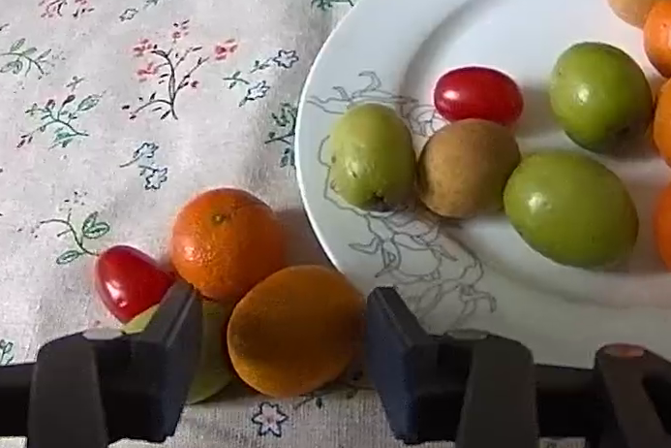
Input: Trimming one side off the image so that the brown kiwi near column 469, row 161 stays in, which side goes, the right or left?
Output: left
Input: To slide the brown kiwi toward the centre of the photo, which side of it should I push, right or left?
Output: right
